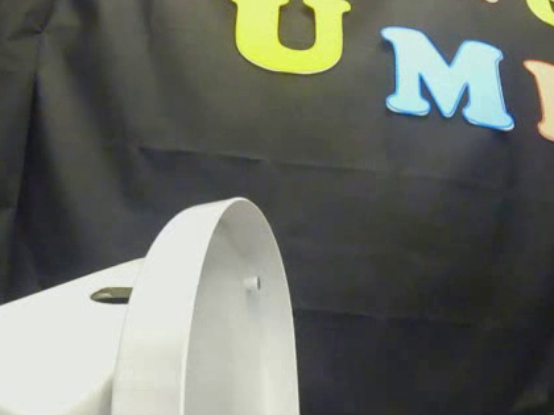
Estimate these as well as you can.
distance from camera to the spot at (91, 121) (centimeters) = 102.8
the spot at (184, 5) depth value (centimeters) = 107.9
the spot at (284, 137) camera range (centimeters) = 104.5
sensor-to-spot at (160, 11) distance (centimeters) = 106.4
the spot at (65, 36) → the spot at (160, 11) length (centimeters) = 27.4
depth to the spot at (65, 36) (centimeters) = 103.3
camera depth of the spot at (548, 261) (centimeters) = 98.8
